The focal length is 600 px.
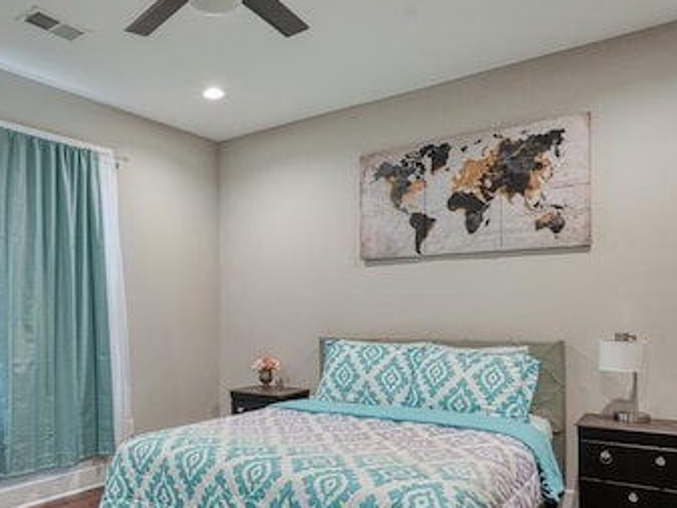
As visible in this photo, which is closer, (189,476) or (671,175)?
(189,476)

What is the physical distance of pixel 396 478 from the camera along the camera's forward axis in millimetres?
2163

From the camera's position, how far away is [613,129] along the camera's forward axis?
155 inches

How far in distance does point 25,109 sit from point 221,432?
2590mm

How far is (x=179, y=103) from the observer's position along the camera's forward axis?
177 inches

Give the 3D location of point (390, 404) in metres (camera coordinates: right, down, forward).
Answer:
(0.31, 0.95, 3.78)

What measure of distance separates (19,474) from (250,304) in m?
2.35

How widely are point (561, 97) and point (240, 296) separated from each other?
2798mm

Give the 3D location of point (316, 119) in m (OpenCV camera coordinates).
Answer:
(-0.21, -1.06, 5.04)

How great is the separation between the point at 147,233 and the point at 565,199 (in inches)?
116

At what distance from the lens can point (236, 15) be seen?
330 centimetres

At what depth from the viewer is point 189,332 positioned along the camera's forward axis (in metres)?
5.00

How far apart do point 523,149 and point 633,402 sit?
1.65 m

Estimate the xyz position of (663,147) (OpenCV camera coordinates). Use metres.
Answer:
(1.76, -0.56, 3.81)

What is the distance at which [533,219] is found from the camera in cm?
408

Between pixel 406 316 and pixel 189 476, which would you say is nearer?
pixel 189 476

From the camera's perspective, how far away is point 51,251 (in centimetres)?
380

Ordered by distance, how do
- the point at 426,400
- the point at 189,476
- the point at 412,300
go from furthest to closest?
the point at 412,300 > the point at 426,400 > the point at 189,476

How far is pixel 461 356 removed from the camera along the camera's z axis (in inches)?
150

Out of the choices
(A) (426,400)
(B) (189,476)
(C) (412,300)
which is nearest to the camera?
(B) (189,476)

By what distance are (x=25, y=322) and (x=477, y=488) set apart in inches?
114

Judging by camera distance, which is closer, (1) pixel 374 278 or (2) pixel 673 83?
(2) pixel 673 83

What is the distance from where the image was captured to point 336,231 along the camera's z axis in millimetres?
4852
